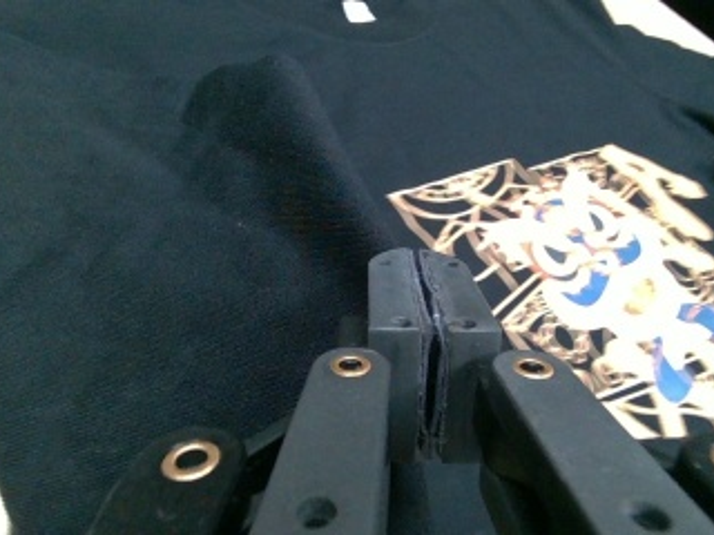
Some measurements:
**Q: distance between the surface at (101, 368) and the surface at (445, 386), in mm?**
107 mm

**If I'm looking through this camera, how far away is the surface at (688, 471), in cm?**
5.6 cm

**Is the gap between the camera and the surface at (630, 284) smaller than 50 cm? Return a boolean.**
True

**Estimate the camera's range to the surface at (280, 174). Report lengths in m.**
0.190 m

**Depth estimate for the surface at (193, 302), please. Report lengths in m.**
0.168 m

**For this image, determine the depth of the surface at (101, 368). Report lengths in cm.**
14.2 cm

